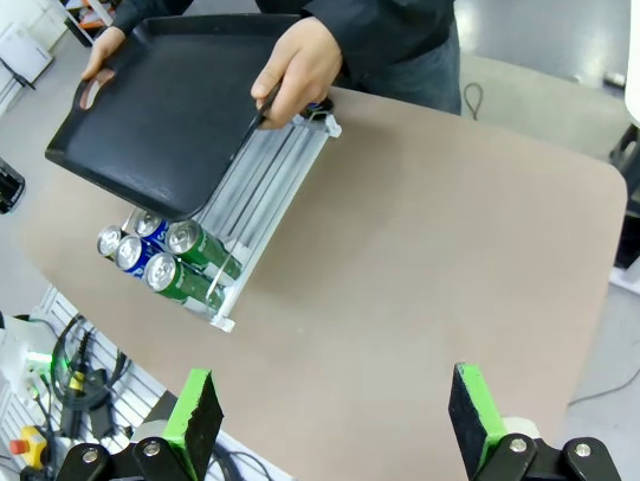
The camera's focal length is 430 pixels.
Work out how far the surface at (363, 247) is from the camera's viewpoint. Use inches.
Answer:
24.1 in from the camera.
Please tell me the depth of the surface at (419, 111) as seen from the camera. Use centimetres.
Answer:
Its depth is about 67.7 cm.
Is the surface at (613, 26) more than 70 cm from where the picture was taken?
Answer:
Yes
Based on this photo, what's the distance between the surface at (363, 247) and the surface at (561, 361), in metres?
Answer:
About 0.316 m, straight-line.
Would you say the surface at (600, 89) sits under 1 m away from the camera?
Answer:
No
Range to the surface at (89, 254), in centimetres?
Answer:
Its depth is about 78.7 cm.
